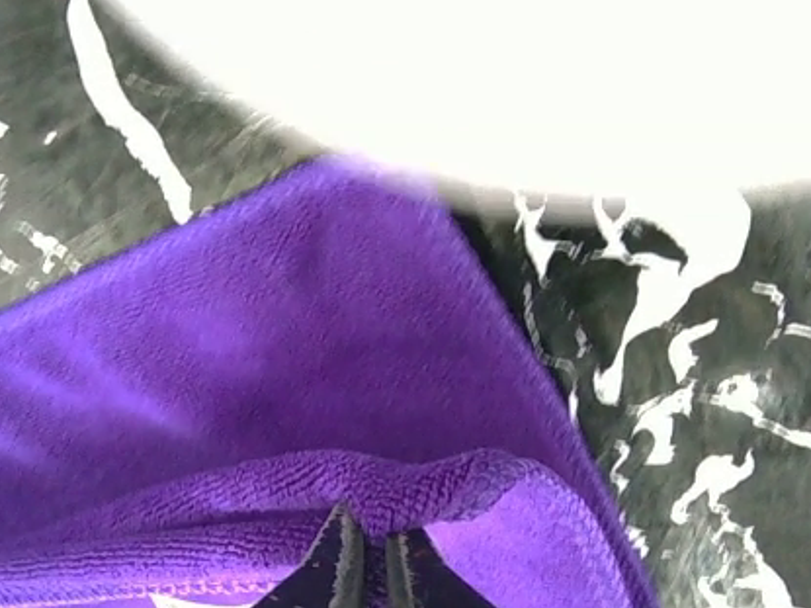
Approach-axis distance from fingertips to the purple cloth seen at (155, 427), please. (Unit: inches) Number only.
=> 1.9
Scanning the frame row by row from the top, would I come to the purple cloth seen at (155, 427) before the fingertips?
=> yes
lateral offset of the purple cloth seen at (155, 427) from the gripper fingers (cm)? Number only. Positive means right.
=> -5.8
